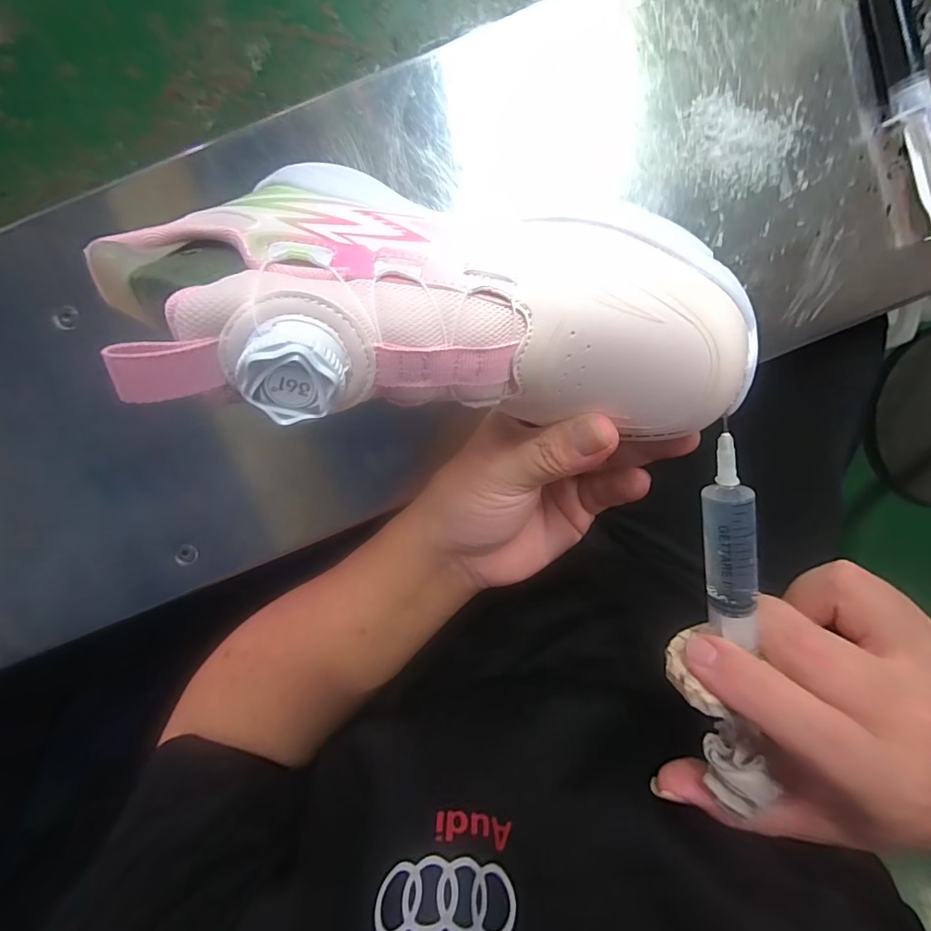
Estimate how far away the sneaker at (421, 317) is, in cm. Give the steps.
Edge pixels: (94, 287), (753, 309)
True span across the view ≈ 23.4 cm
Apparent span = sqrt((753 - 94)^2 + (309 - 287)^2) = 659 px
Focal length ≈ 460 px
Distance from the camera = focal length * true span / apparent span = 460 * 23.4 / 659 = 16.3 cm
